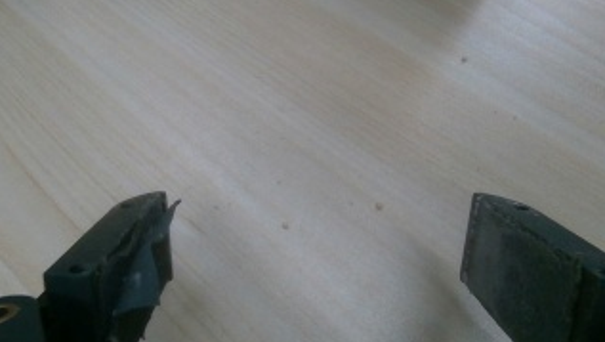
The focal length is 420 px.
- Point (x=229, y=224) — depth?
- Approximately 122 mm
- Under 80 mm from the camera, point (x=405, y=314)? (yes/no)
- No
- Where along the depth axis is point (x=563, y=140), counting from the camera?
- Approximately 142 mm
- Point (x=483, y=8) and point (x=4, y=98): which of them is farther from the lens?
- Point (x=483, y=8)
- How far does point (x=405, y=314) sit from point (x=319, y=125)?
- Approximately 65 mm
